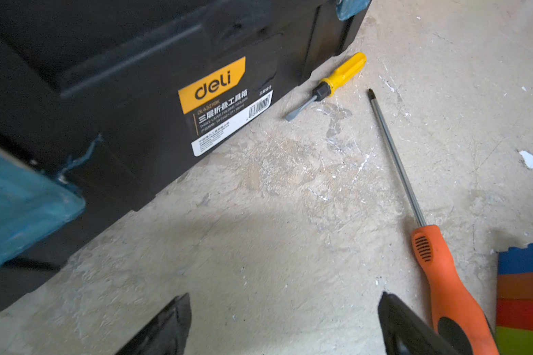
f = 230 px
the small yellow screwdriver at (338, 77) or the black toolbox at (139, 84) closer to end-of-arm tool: the black toolbox
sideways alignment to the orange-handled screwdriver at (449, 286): right by 11.4 cm
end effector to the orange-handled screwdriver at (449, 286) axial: 5.0 cm
